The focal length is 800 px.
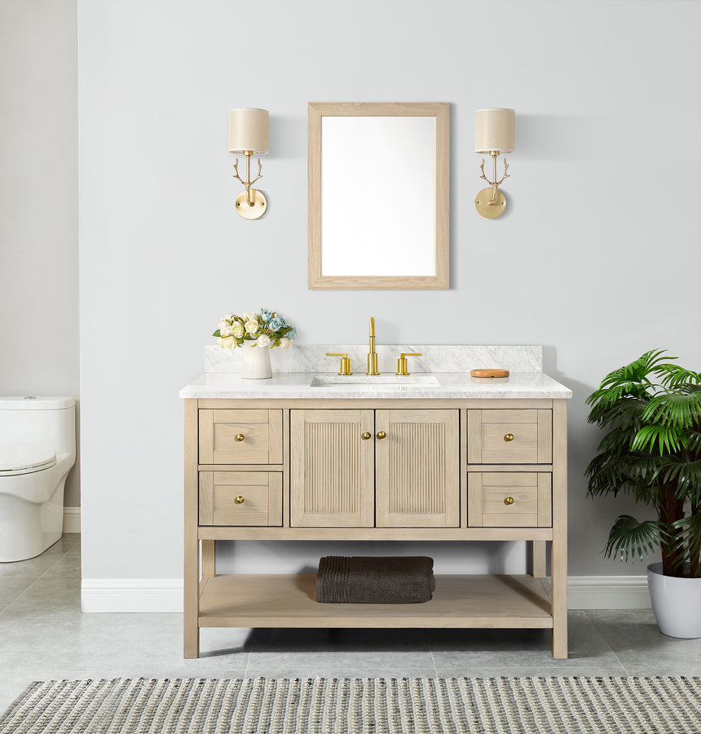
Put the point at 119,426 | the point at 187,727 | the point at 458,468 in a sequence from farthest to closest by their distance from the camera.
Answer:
the point at 119,426, the point at 458,468, the point at 187,727

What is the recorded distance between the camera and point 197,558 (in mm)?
2553

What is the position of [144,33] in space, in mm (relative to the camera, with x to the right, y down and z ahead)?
(-747, -1208, 2916)

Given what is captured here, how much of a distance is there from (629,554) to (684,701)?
79 cm

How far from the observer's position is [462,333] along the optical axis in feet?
9.86

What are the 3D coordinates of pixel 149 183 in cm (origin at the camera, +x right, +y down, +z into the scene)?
(-74, -68, 296)

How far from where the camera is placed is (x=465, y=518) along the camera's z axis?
254 cm

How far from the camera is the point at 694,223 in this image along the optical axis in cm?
297

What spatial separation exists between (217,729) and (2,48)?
130 inches

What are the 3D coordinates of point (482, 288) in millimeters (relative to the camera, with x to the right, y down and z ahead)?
(490, -293, 2992)

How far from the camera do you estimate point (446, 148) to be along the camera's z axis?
293cm

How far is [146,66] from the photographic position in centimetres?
293

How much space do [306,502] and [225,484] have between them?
0.26m

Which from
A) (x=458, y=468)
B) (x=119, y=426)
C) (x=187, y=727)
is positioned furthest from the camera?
(x=119, y=426)

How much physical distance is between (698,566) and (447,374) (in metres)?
1.08

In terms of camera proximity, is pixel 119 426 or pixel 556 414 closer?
pixel 556 414

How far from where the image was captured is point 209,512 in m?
2.55

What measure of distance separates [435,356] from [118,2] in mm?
1726

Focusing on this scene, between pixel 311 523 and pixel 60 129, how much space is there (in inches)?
98.2

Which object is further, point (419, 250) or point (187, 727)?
point (419, 250)

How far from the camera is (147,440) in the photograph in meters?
3.03

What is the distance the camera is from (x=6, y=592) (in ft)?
10.5

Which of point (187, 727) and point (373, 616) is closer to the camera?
point (187, 727)
